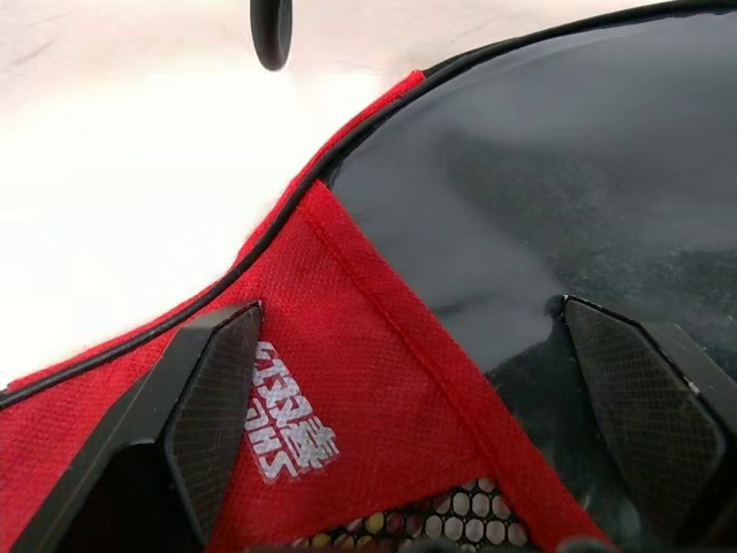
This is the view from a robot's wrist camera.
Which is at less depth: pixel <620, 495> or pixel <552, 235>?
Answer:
Pixel <620, 495>.
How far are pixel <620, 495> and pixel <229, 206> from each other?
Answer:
11.2 centimeters.
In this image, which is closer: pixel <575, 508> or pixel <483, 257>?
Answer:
Pixel <575, 508>.
